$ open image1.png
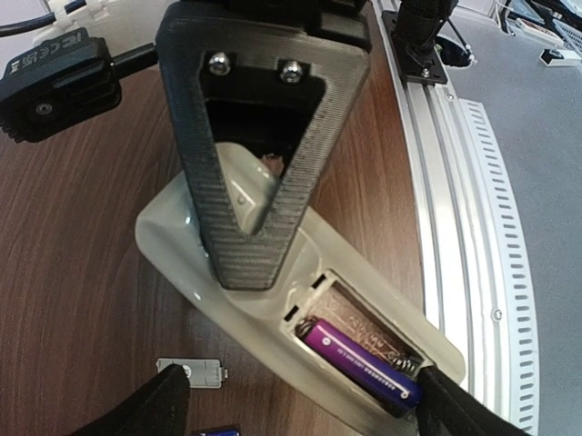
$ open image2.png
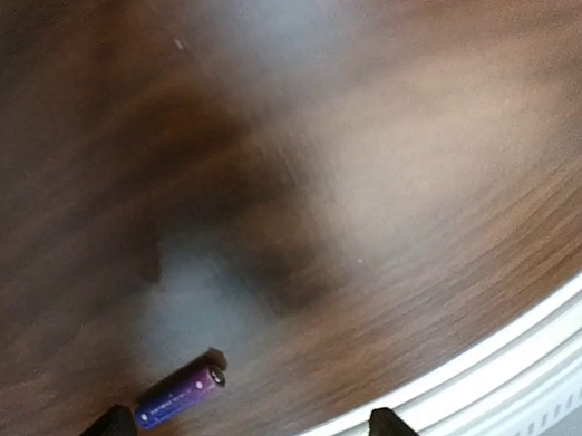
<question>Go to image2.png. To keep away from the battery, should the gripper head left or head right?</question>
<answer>right</answer>
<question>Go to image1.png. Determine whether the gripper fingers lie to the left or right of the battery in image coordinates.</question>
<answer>left</answer>
